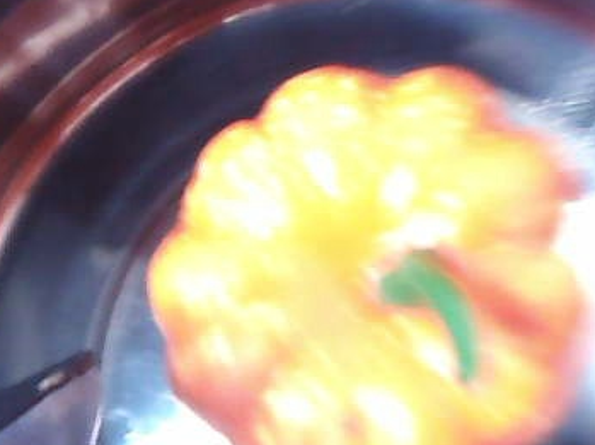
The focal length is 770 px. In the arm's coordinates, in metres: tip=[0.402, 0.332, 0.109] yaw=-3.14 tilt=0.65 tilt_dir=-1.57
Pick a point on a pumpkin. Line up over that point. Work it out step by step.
Pumpkin: at (374, 283)
Where the gripper would land: (370, 372)
Gap right in the image ≈ 0.000 m
Gap up in the image ≈ 0.014 m
Image right, in the arm's axes = (cos(yaw), sin(yaw)) = (cos(-3.14), sin(-3.14)) = (-1.000, -0.002)
Image up, in the arm's axes = (-sin(yaw), cos(yaw)) = (0.002, -1.000)
Move = gap right × image right + gap up × image up = 0.000 × (-1.000, -0.002) + 0.014 × (0.002, -1.000) = (0.000, -0.014) m
Target = tip + move = (0.402, 0.332) + (0.000, -0.014) = (0.402, 0.318) m
Length of the move = √(0.000² + (-0.014)²) = 0.014 m
Already lined up (within 0.02 m)? 0.014 < 0.02, so yes
